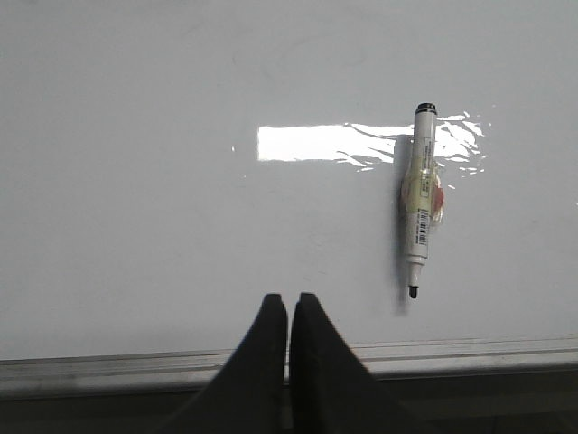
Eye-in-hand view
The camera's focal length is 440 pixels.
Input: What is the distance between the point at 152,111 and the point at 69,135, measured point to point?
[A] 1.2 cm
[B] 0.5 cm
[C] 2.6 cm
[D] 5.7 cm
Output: [D] 5.7 cm
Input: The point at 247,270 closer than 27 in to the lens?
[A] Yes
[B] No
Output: [A] Yes
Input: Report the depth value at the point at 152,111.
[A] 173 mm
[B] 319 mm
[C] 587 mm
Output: [B] 319 mm
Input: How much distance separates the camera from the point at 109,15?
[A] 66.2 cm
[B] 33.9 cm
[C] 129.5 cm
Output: [B] 33.9 cm
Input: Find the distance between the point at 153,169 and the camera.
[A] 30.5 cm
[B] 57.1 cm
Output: [A] 30.5 cm
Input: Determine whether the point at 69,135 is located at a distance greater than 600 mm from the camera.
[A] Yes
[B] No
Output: [B] No
